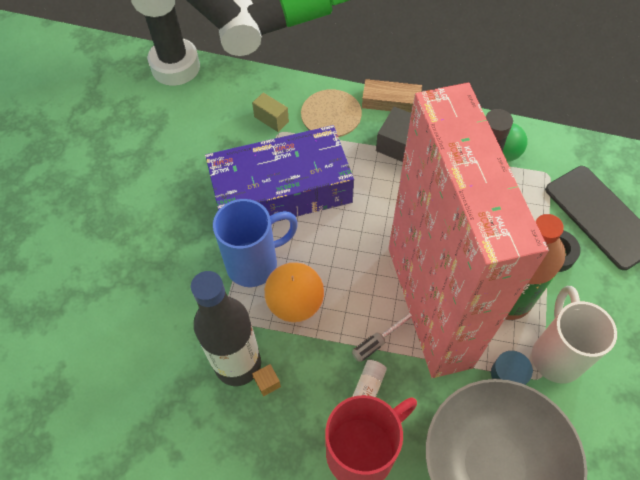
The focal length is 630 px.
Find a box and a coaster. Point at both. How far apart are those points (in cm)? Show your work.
Box: pixel (459, 230), depth ≈ 55.8 cm
Coaster: pixel (331, 111), depth ≈ 99.0 cm
Offset in the image plane ≈ 22.0 cm
Depth offset = 99.0 - 55.8 = 43.2 cm
Distance = sqrt(offset in the image plane^2 + depth offset^2) = sqrt(22.0^2 + 43.2^2) = 48.5 cm
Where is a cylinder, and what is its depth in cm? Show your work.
Pixel: (512, 367)
Edge pixels: (494, 363), (532, 370)
Span in the image = sqrt((532 - 494)^2 + (370 - 363)^2) = 39 px
Physical span ≈ 4.6 cm
Distance = focal length * physical span / span in the image = 630 * 4.6 / 39 = 74.3 cm
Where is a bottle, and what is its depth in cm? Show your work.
Pixel: (224, 331)
Edge pixels: (198, 340), (248, 315)
Span in the image = sqrt((248 - 198)^2 + (340 - 315)^2) = 56 px
Physical span ≈ 5.8 cm
Distance = focal length * physical span / span in the image = 630 * 5.8 / 56 = 65.2 cm
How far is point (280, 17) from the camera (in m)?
0.945
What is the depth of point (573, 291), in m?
0.742
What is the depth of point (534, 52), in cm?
228.1
